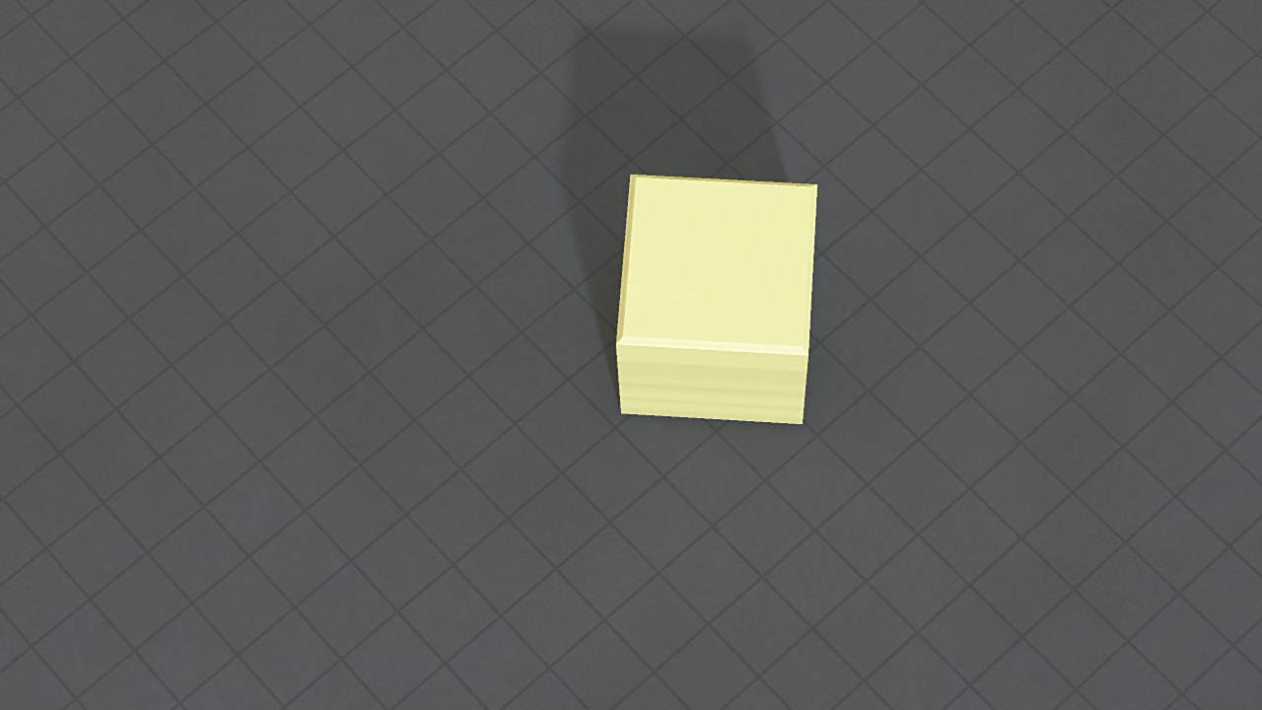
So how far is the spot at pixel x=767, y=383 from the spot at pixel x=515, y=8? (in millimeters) 84 mm
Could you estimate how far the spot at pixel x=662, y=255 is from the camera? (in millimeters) 385 mm
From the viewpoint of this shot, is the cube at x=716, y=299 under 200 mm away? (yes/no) no
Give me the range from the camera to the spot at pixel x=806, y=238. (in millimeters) 386 mm
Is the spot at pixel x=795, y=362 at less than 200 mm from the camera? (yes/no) no
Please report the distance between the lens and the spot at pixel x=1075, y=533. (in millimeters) 395 mm
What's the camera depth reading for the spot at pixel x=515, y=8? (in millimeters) 434 mm
